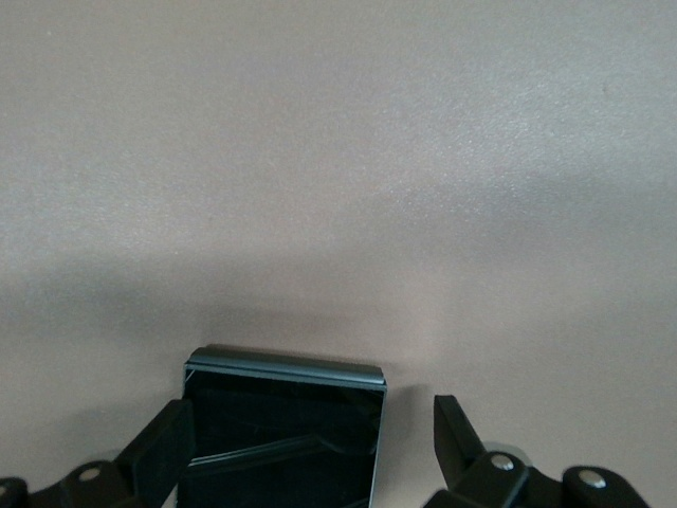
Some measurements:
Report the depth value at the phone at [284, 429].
14.4 centimeters.
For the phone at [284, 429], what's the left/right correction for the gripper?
Left: 1.0 centimeters.
